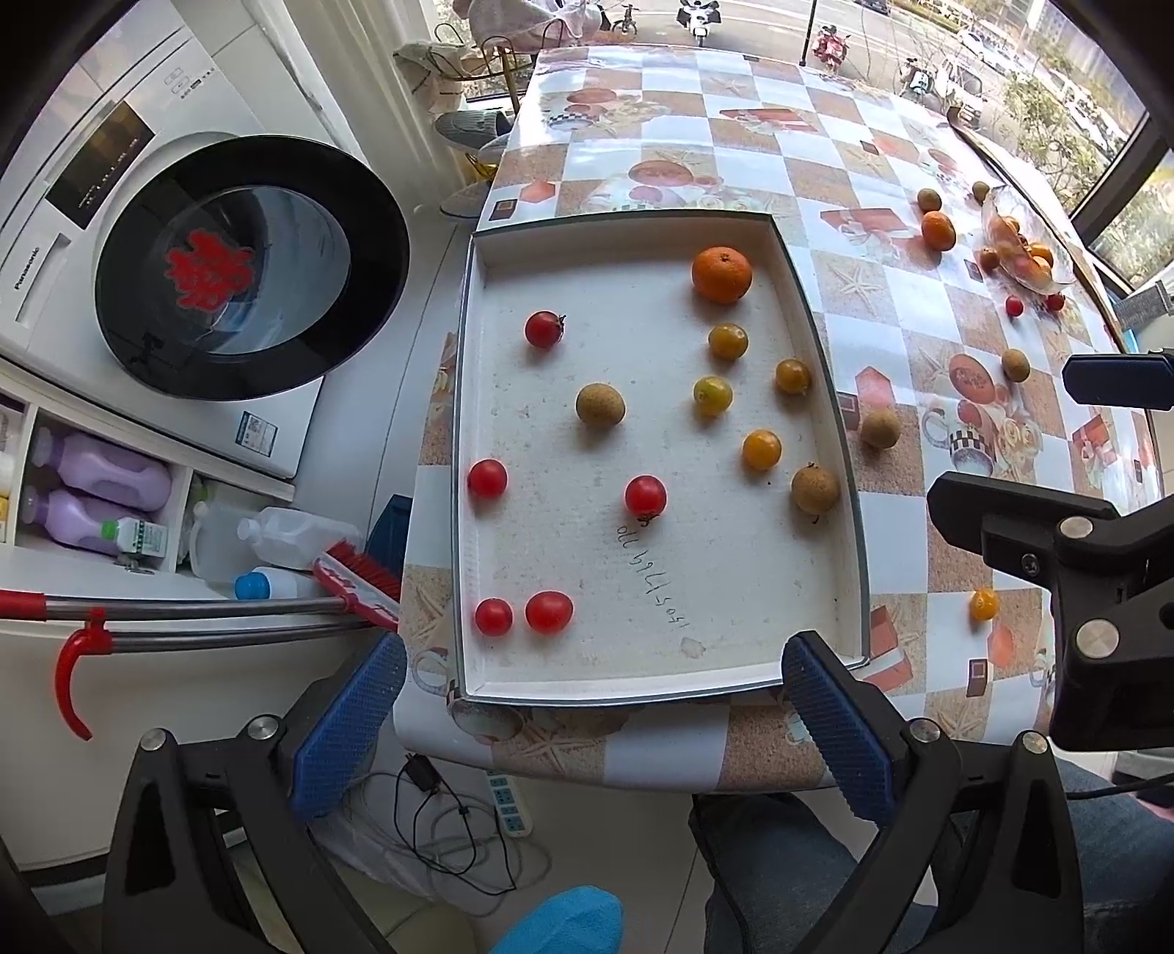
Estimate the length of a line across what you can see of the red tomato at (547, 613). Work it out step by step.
Physical size ~ 2.4 cm
Edges: (525, 613), (572, 613)
Size in the image = 572 - 525 = 47 px
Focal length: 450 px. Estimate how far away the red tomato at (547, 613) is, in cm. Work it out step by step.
Distance from the camera = focal length * physical size / size in the image = 450 * 2.4 / 47 = 23.0 cm
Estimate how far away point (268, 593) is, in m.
0.606
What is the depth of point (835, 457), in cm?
22.5
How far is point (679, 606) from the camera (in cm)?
23.3
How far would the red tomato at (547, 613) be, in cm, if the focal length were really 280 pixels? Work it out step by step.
Distance from the camera = focal length * physical size / size in the image = 280 * 2.4 / 47 = 14.3 cm
